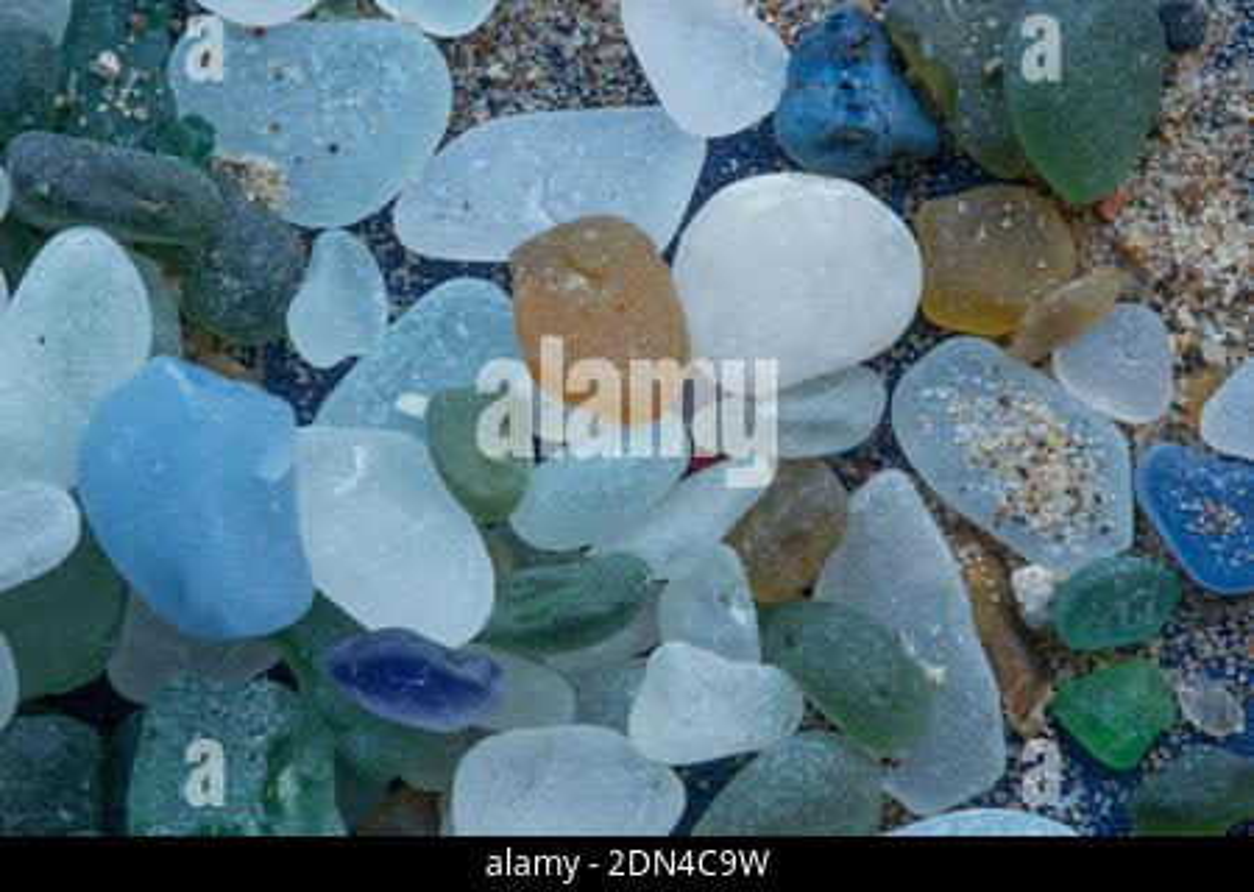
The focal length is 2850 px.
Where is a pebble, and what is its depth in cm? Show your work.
Location: (929, 631)
Endpoints: (873, 478), (971, 795)
Size in pixels = sqrt((971 - 873)^2 + (795 - 478)^2) = 332 px
Real size ≈ 3.0 cm
Distance from the camera = focal length * real size / size in pixels = 2850 * 3.0 / 332 = 25.8 cm
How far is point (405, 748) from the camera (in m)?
0.247
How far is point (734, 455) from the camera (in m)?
0.257
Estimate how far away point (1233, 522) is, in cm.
26.0
